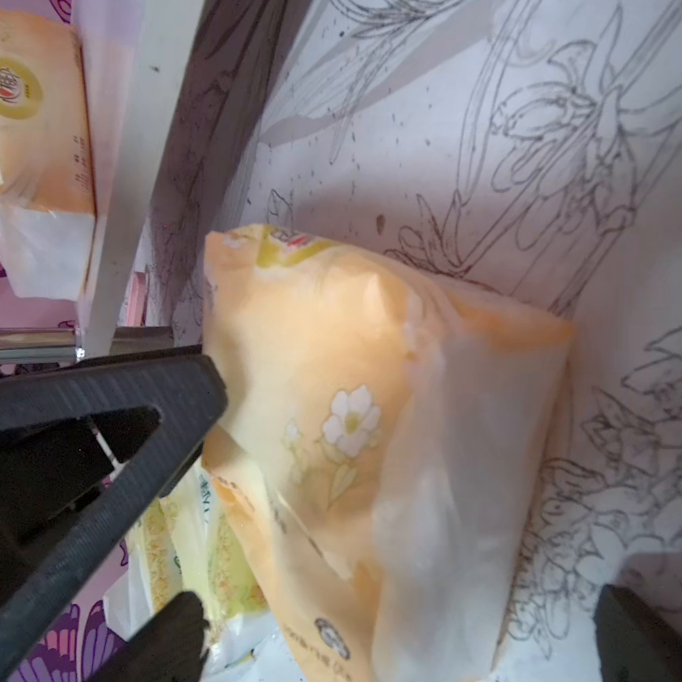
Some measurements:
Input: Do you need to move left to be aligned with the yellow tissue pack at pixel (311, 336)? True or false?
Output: True.
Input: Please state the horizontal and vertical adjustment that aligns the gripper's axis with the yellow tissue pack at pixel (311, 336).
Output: 2.1cm left, then 4.6cm up.
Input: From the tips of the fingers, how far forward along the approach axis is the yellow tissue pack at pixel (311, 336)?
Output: Roughly 3.1cm.
